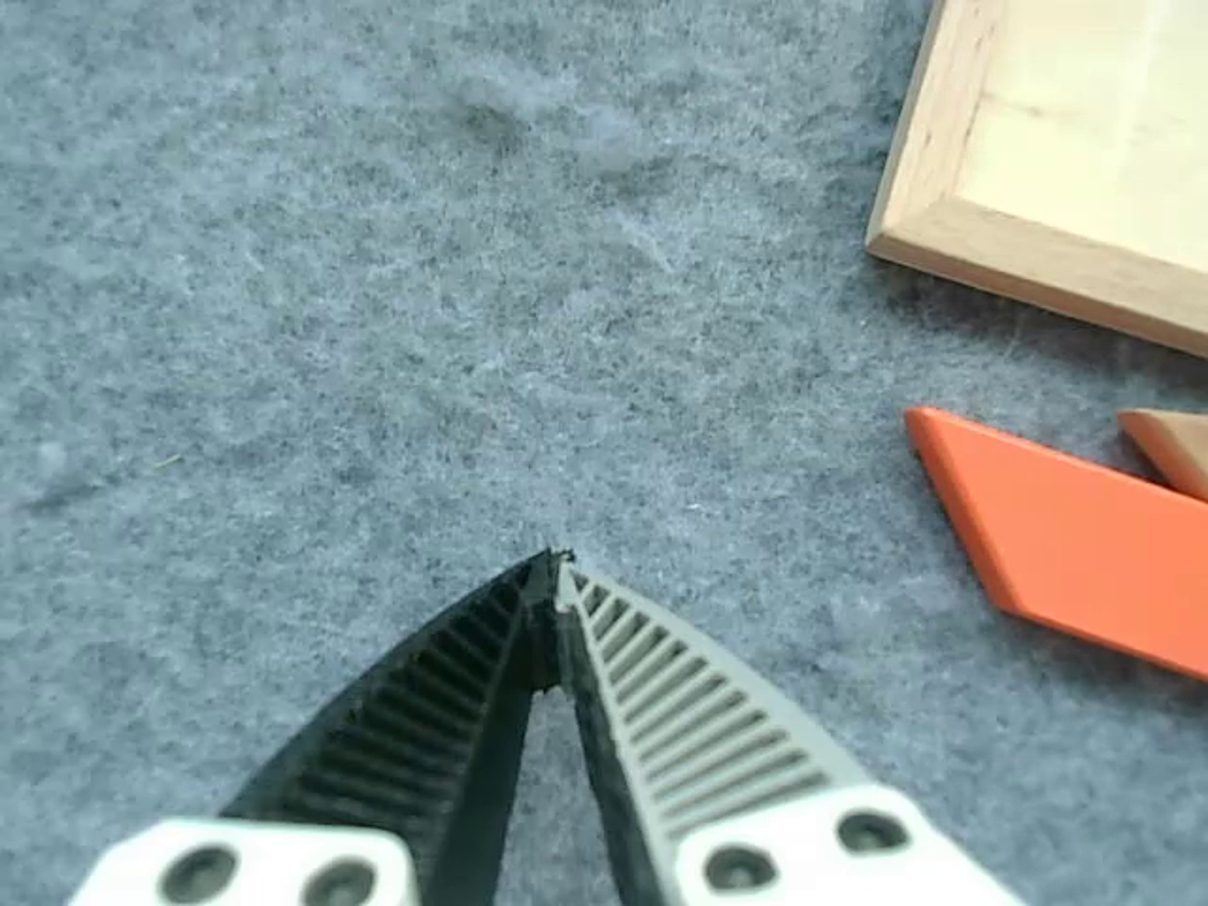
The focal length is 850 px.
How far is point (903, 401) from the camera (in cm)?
13.7
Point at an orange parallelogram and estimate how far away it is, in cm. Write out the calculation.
Position in the image: (1076, 546)
Edge pixels: (1031, 619), (1086, 462)
Size in pixels = √((1086 − 1031)² + (619 − 462)²) = 166 px
Real size ≈ 2.5 cm
Depth = focal length × real size / size in pixels = 850 × 2.5 / 166 = 12.8 cm
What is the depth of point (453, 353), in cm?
13.7
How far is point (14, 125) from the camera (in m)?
0.14
